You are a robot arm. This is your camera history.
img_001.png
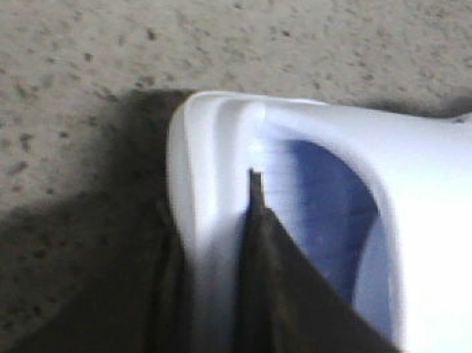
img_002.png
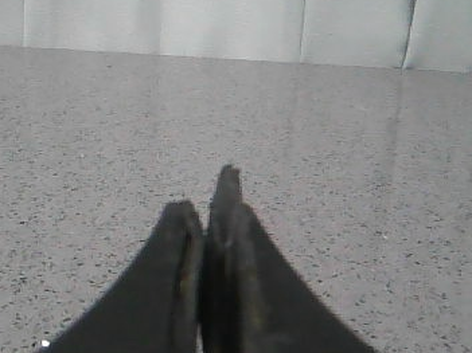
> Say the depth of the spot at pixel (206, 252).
121 millimeters
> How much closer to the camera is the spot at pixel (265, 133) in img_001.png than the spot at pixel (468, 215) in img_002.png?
254 millimeters
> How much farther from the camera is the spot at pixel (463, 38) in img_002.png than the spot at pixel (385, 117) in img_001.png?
567 millimeters
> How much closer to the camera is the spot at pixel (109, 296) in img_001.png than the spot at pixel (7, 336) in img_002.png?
188 millimeters
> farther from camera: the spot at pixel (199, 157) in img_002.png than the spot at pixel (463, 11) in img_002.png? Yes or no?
No
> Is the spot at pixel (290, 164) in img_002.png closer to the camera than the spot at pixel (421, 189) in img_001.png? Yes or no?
No
